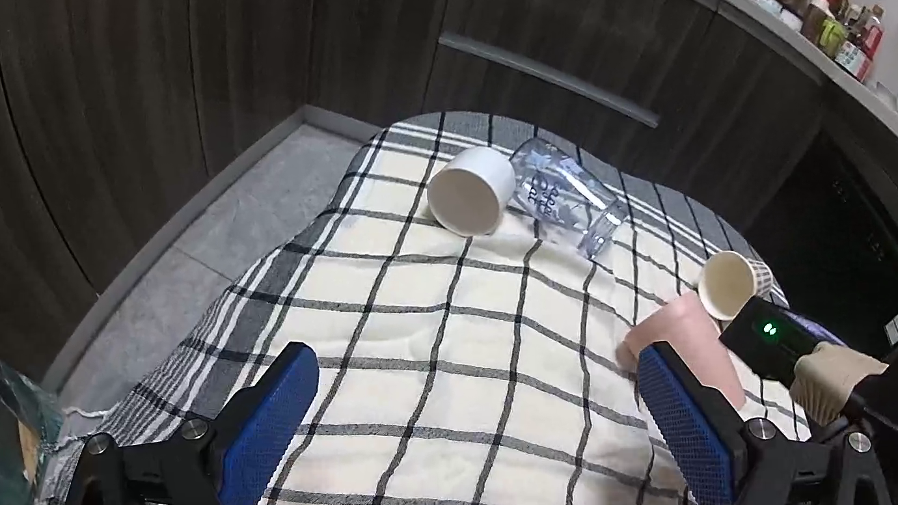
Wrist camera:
The straight-line distance between the paper cup at (x=730, y=282) and the pink cup at (x=690, y=345) is 0.152 m.
The true width of the white cup at (x=470, y=198) is 0.065 m.
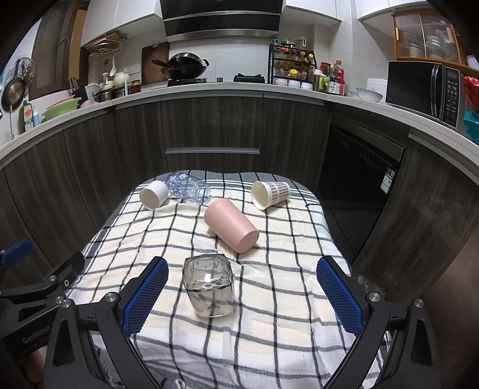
The straight-line distance between the white cup at (x=153, y=194) and the pink cup at (x=232, y=225) is 0.234 m.
The true width of the plaid paper cup at (x=270, y=194) is 0.062 m.
